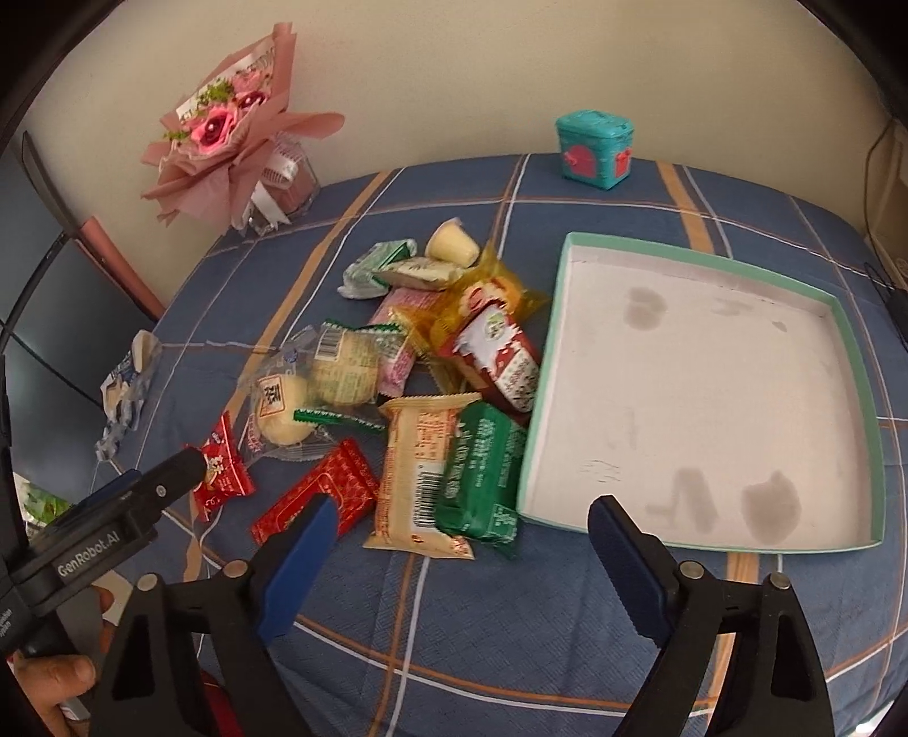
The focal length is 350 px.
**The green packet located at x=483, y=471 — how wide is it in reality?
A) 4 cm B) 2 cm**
A)

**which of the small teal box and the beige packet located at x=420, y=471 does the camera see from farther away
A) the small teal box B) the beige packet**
A)

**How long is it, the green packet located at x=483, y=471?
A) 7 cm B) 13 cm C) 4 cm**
A)

